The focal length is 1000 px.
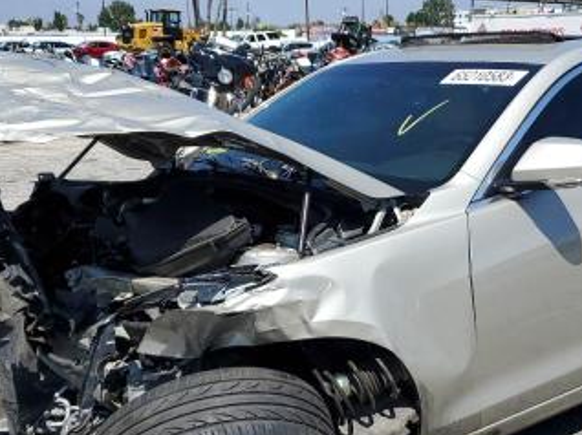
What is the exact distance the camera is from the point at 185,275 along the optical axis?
339 cm

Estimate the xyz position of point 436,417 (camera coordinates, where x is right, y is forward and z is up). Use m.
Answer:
(0.47, 3.21, -0.65)

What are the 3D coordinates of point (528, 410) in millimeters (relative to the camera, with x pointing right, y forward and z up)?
(838, 3479, -682)

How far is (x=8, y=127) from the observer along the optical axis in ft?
9.94

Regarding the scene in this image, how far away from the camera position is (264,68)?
2195 centimetres

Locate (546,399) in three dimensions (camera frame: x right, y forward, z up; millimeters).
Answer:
(915, 3526, -652)

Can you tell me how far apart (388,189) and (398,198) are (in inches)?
2.4

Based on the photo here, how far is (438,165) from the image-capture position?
353cm

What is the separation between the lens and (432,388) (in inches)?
124

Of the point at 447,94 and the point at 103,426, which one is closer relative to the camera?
the point at 103,426

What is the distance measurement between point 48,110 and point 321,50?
77.2 feet

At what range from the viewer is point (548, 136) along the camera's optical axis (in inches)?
143

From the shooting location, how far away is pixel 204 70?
61.5 ft

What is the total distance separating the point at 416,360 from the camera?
123 inches

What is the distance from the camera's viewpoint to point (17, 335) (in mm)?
3207

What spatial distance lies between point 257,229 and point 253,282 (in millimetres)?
608

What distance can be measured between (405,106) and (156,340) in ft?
5.18

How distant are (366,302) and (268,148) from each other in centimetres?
58

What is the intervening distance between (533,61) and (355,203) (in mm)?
1006

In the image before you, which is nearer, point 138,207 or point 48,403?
point 48,403
